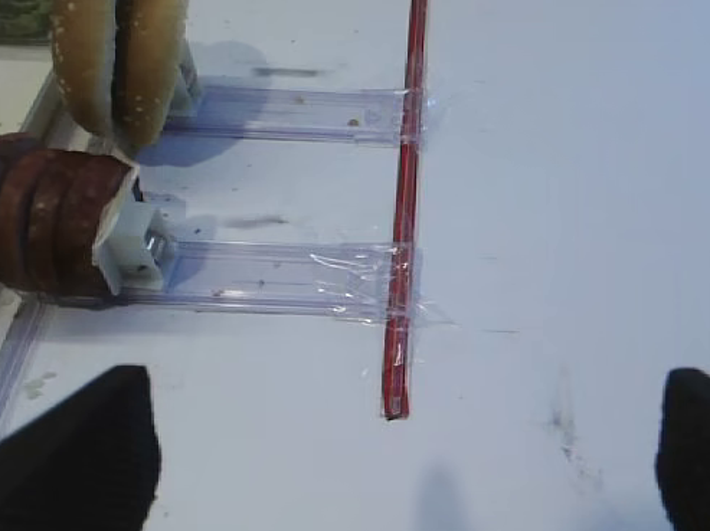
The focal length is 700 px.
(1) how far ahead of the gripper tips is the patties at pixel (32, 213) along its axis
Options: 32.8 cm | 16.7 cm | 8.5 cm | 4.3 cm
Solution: 16.7 cm
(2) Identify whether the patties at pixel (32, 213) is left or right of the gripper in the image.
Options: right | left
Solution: left
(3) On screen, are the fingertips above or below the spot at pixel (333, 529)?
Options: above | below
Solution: above
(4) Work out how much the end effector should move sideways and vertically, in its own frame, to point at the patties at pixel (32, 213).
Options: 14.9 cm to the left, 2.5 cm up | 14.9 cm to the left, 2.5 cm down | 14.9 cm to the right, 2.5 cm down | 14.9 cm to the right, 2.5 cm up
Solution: 14.9 cm to the left, 2.5 cm down
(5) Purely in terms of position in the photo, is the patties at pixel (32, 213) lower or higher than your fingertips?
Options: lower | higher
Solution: higher
